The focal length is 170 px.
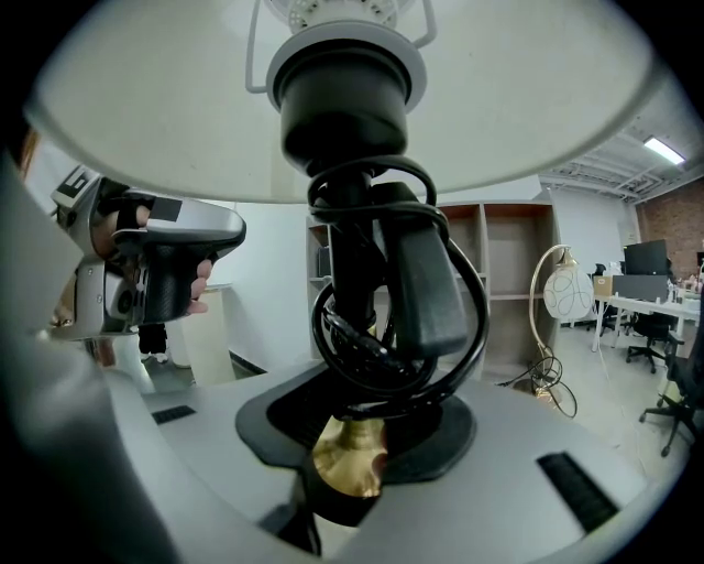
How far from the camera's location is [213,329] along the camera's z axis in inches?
32.22

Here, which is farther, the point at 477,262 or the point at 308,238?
the point at 308,238

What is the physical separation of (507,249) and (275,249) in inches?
43.40

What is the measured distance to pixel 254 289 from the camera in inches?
40.75

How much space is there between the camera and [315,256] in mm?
641

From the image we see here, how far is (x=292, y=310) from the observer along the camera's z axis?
881mm

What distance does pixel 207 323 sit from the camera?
2.575ft

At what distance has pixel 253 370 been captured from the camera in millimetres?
1104

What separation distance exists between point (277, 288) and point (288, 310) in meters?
0.151

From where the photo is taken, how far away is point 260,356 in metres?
1.055

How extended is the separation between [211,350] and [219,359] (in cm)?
8.1

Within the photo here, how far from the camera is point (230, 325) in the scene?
1.229 metres

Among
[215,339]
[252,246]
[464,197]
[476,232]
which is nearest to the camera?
[476,232]

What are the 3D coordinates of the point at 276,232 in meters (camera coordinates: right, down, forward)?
(-0.469, -0.285, 0.922)

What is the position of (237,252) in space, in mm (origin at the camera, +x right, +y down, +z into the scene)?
(-928, -219, 1142)

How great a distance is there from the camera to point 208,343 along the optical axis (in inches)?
30.68

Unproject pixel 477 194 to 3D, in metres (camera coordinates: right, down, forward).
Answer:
(0.446, -0.313, 0.483)

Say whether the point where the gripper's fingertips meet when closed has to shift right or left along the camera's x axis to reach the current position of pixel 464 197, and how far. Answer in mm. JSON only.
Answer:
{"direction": "right", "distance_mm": 405}

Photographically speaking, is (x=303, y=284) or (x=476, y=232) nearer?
(x=476, y=232)

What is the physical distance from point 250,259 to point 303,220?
541 millimetres

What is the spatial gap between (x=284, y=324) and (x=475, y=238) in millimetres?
1001

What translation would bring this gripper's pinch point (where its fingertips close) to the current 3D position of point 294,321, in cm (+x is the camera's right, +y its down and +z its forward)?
(-33.0, 17.1, 77.1)

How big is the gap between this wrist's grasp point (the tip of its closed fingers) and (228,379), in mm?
1274

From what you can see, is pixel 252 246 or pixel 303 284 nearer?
pixel 303 284

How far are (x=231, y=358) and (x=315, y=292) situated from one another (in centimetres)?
136.7

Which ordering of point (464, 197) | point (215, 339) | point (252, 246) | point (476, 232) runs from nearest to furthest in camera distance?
point (476, 232) < point (464, 197) < point (215, 339) < point (252, 246)

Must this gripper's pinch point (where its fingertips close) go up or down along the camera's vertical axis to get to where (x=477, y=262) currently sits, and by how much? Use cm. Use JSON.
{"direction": "up", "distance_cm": 10.8}
